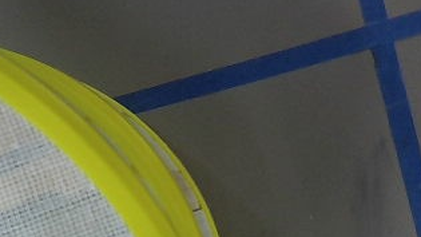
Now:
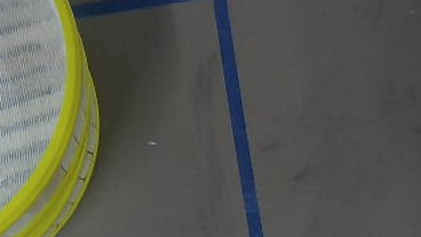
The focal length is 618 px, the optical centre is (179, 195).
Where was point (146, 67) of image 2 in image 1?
[271, 176]
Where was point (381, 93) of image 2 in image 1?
out of view
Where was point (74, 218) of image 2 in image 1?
out of view
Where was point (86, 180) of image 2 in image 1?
out of view
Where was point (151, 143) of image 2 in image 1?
out of view
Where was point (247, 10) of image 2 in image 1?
out of view
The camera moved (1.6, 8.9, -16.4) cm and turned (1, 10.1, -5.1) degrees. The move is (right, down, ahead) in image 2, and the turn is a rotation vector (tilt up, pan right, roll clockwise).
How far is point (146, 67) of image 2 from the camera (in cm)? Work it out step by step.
Match in image 1: (271, 176)
Lens distortion: small
Corrected for the turn = (271, 176) rotated by (-1, -10.1, 5.1) degrees = (162, 190)
Shift in y = 190 - 67 = 123 px
Pixels from centre = 190 - 195 = -5 px
Depth = (focal length * move down - pixels from centre * move ahead) / shift = (618 * 8.9 - (-5) * (-16.4)) / 123 = (5500.2 - 82) / 123 = 5418.2 / 123 = 44.1 cm
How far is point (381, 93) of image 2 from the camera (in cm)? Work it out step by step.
Match in image 1: out of view, so can't triangulate
Estimated depth ≈ 44.7 cm
